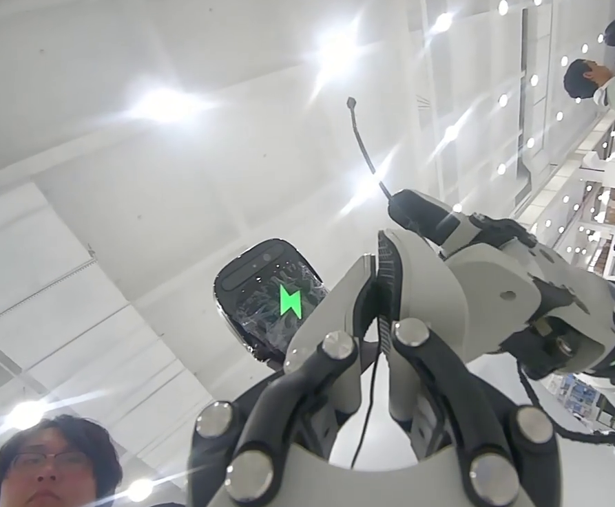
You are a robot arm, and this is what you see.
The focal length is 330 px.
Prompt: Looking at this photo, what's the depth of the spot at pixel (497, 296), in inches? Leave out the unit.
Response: 5.3

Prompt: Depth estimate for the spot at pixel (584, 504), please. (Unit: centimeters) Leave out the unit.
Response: 26.4

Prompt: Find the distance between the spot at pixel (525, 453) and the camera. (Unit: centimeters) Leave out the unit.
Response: 5.3

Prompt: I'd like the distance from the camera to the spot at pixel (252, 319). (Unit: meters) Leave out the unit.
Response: 0.487

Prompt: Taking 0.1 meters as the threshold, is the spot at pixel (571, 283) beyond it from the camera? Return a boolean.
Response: true

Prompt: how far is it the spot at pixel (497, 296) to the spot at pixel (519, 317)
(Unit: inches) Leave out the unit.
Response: 0.7

